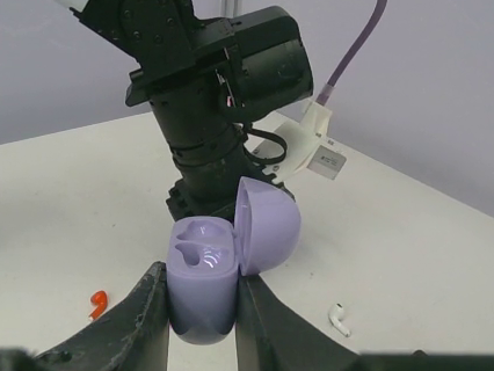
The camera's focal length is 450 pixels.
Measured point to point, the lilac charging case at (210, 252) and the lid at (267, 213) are 1.9 centimetres apart.
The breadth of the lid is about 2.0 centimetres.
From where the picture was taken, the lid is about 12.1 centimetres away.
